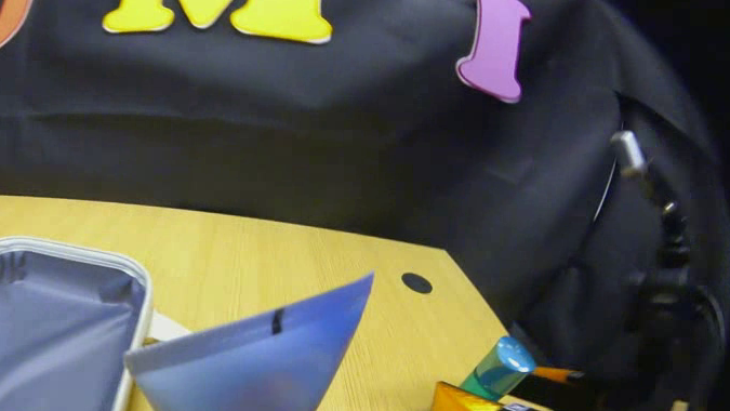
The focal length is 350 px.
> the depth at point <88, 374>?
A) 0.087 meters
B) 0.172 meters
B
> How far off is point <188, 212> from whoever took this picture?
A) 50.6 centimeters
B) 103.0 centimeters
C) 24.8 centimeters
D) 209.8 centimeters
A
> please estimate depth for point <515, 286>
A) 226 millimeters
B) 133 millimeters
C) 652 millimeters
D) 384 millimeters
C
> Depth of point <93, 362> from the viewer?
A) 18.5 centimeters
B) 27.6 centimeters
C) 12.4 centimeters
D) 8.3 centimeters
A
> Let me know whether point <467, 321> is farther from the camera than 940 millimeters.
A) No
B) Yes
A
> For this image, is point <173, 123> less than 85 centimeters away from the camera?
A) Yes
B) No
A
